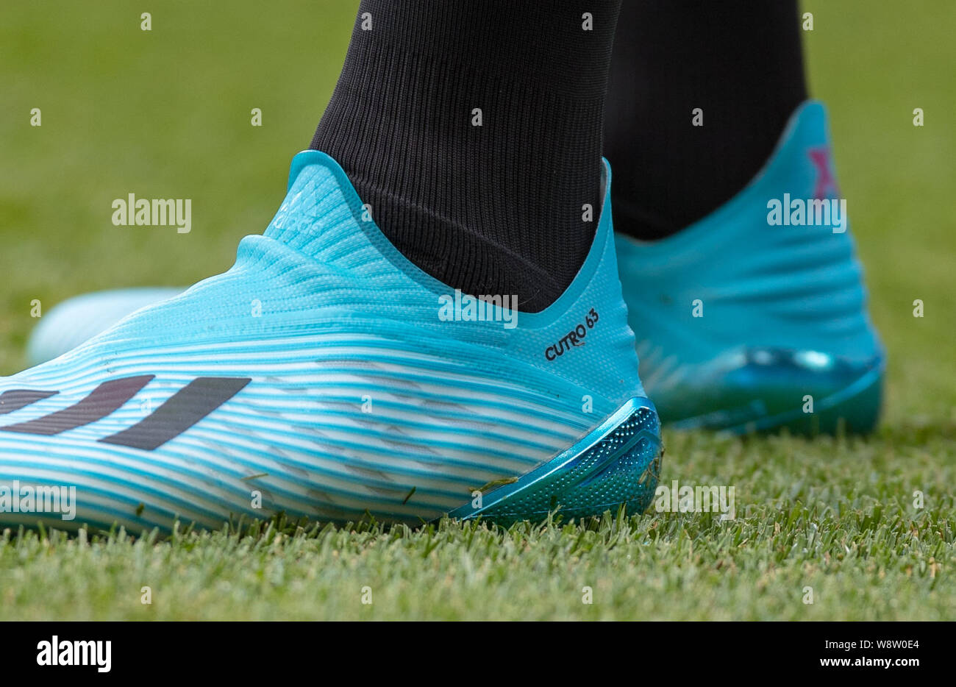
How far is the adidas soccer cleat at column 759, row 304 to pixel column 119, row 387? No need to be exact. 30 centimetres.
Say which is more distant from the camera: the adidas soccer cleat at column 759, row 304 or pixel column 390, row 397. The adidas soccer cleat at column 759, row 304.
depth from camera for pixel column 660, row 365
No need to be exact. 66 centimetres.
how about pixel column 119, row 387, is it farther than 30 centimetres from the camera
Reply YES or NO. YES.
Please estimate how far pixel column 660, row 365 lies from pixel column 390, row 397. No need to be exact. 23 centimetres.
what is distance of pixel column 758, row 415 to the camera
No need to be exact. 66 centimetres.
